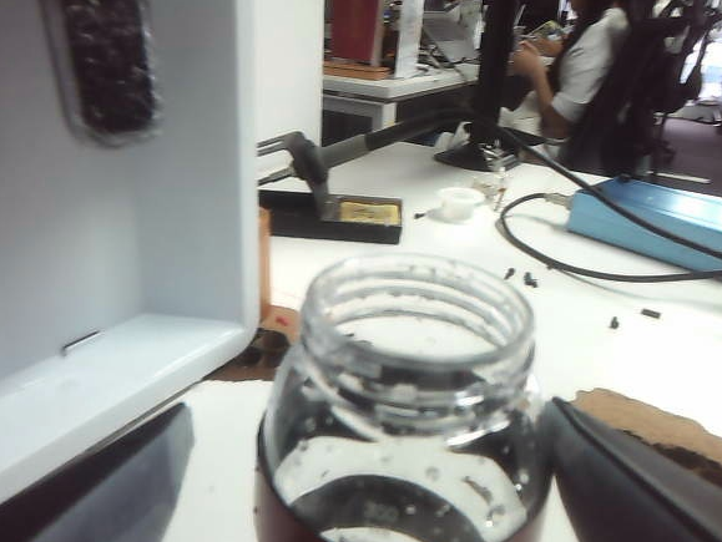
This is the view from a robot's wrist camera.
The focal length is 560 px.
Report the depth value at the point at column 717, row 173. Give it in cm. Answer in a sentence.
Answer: Relative to the camera, the point at column 717, row 173 sits at a depth of 349.9 cm.
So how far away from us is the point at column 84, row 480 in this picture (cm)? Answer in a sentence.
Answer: The point at column 84, row 480 is at a depth of 8.5 cm.
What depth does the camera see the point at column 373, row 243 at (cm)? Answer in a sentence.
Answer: Seen from the camera, the point at column 373, row 243 lies at a depth of 45.6 cm.
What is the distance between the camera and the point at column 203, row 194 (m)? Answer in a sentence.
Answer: The depth of the point at column 203, row 194 is 0.264 m.
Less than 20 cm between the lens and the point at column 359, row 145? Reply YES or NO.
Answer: NO
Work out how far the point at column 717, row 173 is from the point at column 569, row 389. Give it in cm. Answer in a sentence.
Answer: The 3D distance between the point at column 717, row 173 and the point at column 569, row 389 comes to 388.1 cm.
